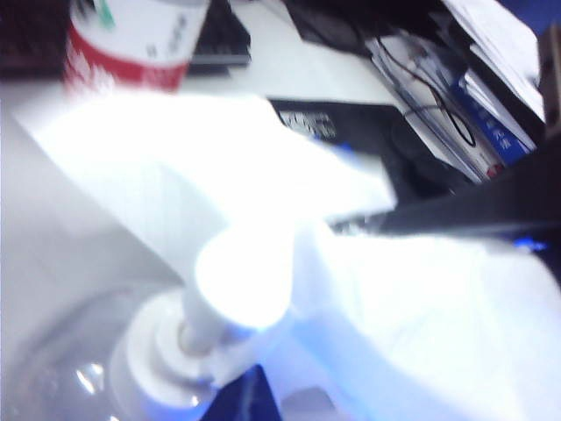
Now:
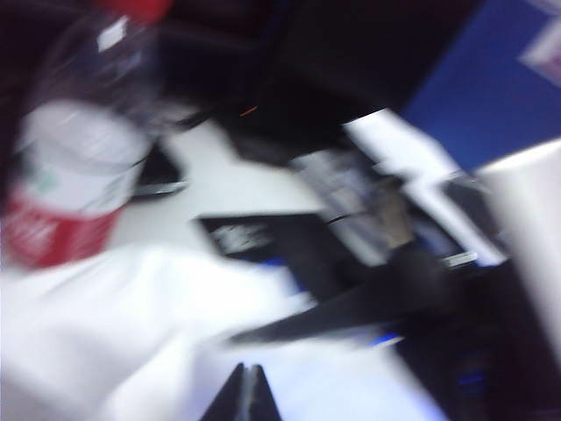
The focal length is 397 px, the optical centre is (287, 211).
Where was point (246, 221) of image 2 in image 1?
[312, 109]
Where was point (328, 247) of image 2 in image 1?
[400, 143]
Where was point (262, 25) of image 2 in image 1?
out of view
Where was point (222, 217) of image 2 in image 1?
[288, 100]
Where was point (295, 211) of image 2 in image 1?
[365, 102]
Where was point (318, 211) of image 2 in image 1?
[391, 104]
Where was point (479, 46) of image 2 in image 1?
out of view
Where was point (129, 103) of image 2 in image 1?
out of view
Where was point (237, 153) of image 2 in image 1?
[300, 35]
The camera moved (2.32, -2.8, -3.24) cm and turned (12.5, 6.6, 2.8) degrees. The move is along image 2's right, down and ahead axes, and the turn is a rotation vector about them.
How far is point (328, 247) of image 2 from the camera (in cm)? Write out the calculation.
Same point in image 1: (400, 143)
Lens distortion: small
With the camera's turn undone = (400, 143) rotated by (-12.5, -6.6, -2.8) degrees = (349, 227)
Shift in x = 349 − 328 = 21 px
Pixels from centre = 349 − 287 = 62 px
Depth = (focal length × move right − pixels from centre × move ahead) / shift = (397 × 2.32 − 62 × (-3.24)) / 21 = (921.04 − (-200.88)) / 21 = 1121.92 / 21 = 53.4 cm
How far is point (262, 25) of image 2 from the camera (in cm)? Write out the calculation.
Same point in image 1: out of view, so can't triangulate
Depth ≈ 53.9 cm
